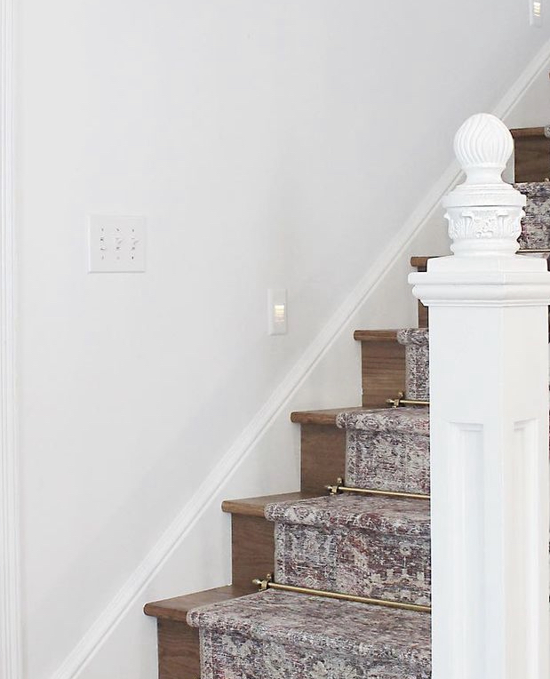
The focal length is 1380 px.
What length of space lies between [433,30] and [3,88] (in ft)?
5.00

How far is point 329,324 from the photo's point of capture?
3488 millimetres

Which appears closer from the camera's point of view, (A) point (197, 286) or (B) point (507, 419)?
(B) point (507, 419)

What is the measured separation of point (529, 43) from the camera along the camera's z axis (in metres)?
4.25

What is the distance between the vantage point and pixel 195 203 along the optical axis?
312cm

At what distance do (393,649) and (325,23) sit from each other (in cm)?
163

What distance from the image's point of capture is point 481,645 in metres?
2.12

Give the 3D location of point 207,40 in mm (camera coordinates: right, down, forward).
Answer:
(-153, -679, 3153)

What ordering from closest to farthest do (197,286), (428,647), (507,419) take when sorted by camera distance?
(507,419), (428,647), (197,286)

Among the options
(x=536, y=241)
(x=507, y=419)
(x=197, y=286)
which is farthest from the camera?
(x=536, y=241)

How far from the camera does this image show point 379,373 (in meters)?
3.54

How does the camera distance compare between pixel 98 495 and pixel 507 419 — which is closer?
pixel 507 419

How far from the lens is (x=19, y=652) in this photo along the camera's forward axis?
9.11ft

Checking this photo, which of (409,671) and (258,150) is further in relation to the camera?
(258,150)

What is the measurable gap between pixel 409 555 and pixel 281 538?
342mm

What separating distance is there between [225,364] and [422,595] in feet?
2.36

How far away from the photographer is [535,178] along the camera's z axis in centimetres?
420

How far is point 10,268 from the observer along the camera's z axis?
274cm

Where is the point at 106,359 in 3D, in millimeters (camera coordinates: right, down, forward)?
(-356, 42, 2939)

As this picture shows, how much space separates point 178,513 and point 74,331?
505mm

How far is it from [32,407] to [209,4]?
40.3 inches

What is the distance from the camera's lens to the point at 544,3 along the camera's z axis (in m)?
4.33

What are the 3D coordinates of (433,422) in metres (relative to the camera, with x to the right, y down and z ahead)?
(0.25, 0.13, 2.15)
